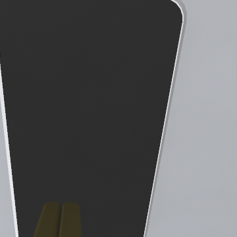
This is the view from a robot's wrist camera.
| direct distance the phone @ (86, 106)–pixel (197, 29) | 0.053 metres. |
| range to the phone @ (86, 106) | 0.135 metres. |
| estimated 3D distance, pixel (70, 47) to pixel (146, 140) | 0.053 metres. |
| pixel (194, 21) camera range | 0.129 metres. |
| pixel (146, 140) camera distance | 0.146 metres. |
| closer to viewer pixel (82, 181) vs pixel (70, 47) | Pixel (70, 47). |
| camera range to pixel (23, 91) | 0.130 metres. |
